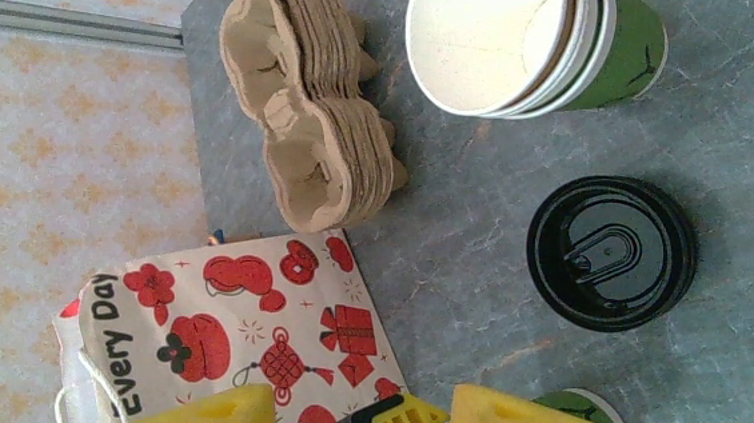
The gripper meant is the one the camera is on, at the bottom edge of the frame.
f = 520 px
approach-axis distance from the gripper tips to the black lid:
20 centimetres
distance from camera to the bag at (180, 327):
41 centimetres
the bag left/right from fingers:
14 centimetres to the left
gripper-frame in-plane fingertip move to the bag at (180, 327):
14 centimetres to the left; 19 centimetres down
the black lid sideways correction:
15 centimetres to the right
